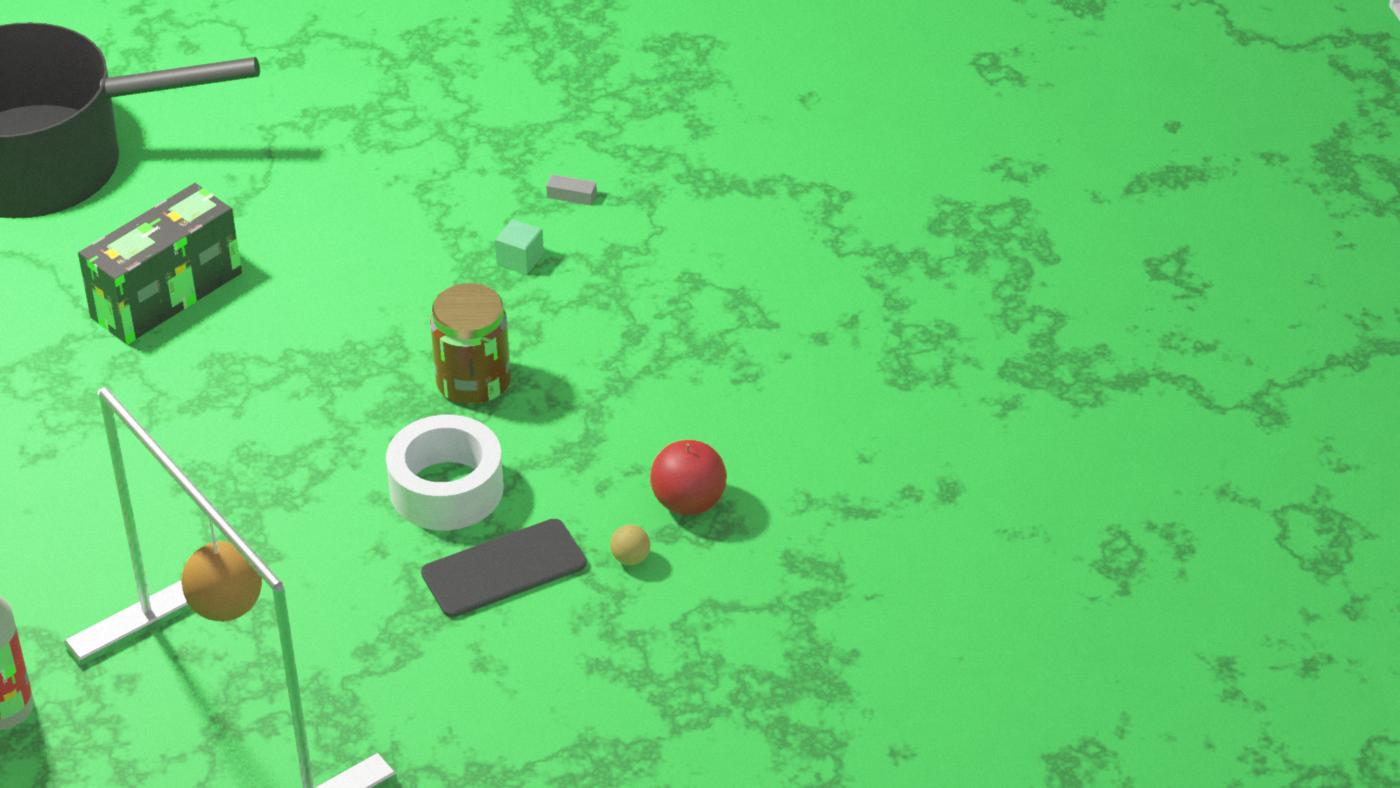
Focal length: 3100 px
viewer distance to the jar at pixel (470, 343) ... 306cm.
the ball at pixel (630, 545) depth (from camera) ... 293cm.
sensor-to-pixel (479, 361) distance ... 307cm.
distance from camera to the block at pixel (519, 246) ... 324cm.
